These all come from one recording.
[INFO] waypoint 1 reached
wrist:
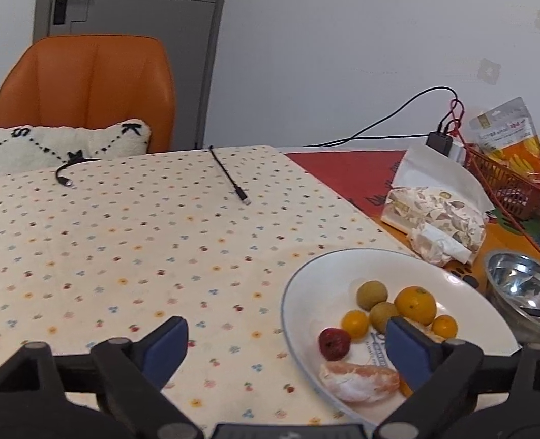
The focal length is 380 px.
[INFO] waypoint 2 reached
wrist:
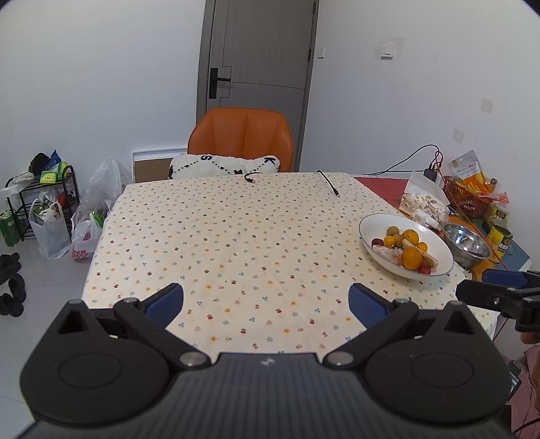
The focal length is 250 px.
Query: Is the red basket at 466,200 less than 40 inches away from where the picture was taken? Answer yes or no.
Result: yes
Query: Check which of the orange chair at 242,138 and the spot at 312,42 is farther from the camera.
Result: Of the orange chair at 242,138 and the spot at 312,42, the one sitting further away is the spot at 312,42.
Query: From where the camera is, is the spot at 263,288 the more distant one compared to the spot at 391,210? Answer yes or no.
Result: no
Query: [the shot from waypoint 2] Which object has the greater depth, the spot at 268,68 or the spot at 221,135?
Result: Seen from the camera, of the spot at 268,68 and the spot at 221,135 the further one is the spot at 268,68.
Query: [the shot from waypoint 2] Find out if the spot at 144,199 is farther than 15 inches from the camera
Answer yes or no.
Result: yes
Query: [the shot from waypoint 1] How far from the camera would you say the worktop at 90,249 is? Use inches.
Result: Seen from the camera, the worktop at 90,249 lies at a depth of 13 inches.
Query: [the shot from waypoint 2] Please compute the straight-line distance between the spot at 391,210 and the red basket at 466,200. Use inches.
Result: The spot at 391,210 and the red basket at 466,200 sit about 16 inches from each other.
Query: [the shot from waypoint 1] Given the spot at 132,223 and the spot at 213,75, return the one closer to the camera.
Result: Looking at the spot at 132,223 and the spot at 213,75, what sits nearer the lens is the spot at 132,223.
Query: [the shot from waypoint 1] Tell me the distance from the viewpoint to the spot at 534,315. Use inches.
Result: Relative to the camera, the spot at 534,315 sits at a depth of 13 inches.
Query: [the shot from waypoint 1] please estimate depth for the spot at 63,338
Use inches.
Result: By my estimate, the spot at 63,338 is 10 inches from the camera.
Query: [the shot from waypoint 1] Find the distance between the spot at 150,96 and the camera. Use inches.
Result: By my estimate, the spot at 150,96 is 32 inches from the camera.
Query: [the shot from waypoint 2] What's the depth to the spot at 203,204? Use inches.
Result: The range from the camera to the spot at 203,204 is 22 inches.
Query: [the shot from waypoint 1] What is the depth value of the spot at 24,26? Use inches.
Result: Relative to the camera, the spot at 24,26 sits at a depth of 46 inches.
